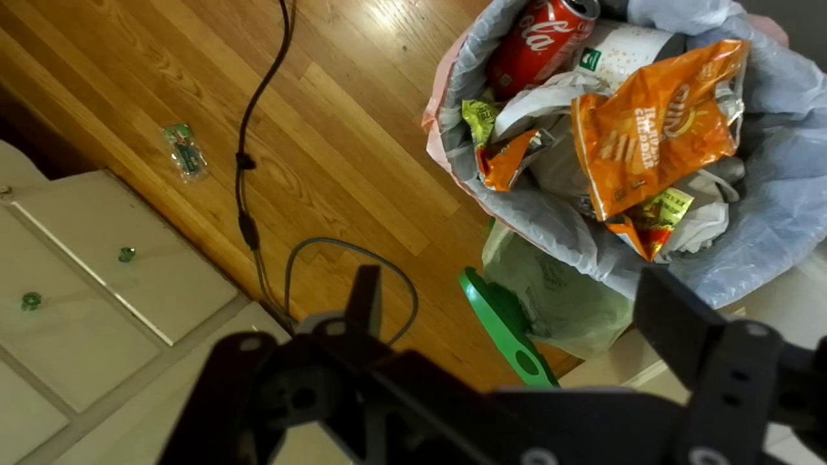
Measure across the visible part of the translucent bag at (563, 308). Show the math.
True size ≈ 25.9 cm
Edges: (482, 260), (616, 339)
Apparent size = sqrt((616 - 482)^2 + (339 - 260)^2) = 156 px
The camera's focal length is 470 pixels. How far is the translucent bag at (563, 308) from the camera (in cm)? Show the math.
Distance from the camera = focal length * true size / apparent size = 470 * 25.9 / 156 = 78.0 cm
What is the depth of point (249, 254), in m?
1.24
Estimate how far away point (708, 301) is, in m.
0.46
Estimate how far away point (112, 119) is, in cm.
119.9
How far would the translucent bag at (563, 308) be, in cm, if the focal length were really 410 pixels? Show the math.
Distance from the camera = focal length * true size / apparent size = 410 * 25.9 / 156 = 68.1 cm
